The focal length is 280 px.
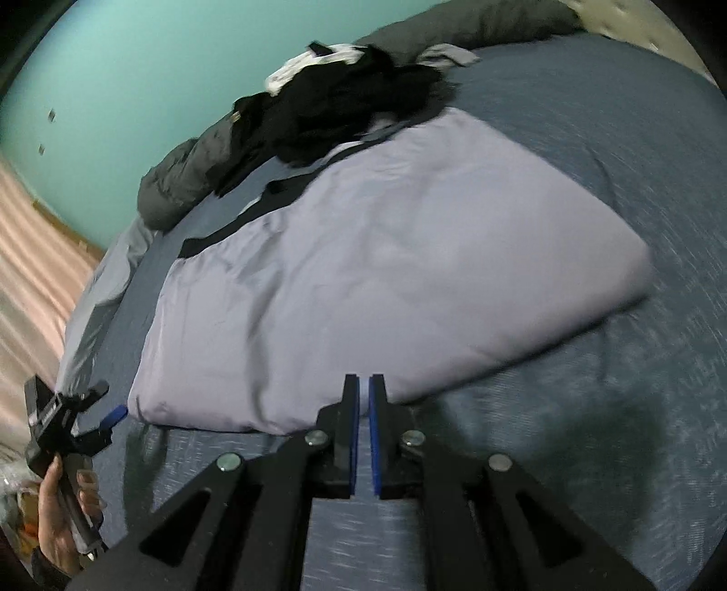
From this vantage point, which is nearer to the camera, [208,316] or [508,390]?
[508,390]

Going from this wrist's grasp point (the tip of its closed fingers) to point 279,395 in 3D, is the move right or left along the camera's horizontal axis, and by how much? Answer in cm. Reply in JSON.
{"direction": "left", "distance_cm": 5.9}

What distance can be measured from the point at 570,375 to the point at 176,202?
1.098m

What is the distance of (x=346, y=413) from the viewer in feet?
0.290

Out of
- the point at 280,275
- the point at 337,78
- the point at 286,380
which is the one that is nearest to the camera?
the point at 286,380

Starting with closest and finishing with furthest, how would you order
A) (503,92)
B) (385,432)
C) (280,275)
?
(385,432)
(280,275)
(503,92)

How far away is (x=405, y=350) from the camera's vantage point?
14.6 centimetres

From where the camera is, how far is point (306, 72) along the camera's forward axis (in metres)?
0.389

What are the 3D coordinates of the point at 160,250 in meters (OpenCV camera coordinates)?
(-0.726, -0.209, 0.786)

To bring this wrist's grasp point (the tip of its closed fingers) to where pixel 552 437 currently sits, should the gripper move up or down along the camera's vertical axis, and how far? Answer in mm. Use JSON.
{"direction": "down", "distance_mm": 27}

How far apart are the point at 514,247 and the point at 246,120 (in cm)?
80.3

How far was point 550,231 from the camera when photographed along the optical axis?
0.124m

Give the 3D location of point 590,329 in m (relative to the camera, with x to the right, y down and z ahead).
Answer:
(0.127, 0.012, 0.115)

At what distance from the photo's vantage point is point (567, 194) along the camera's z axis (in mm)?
123

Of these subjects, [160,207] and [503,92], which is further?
[160,207]

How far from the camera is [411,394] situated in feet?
0.476

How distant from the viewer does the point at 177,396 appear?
222 millimetres

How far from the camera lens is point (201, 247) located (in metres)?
0.381

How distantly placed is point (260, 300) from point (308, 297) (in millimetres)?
62

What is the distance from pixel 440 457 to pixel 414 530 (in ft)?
0.270

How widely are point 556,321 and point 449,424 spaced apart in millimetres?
78

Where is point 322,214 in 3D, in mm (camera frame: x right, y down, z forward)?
(-39, -90, 254)

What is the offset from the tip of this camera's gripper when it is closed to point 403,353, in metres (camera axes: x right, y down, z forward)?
(0.021, -0.013, 0.017)

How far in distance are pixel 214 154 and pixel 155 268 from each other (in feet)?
1.320

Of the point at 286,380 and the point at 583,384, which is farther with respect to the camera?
the point at 286,380

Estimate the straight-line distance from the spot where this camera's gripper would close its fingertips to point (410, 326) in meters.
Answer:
0.043

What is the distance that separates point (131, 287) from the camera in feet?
2.606
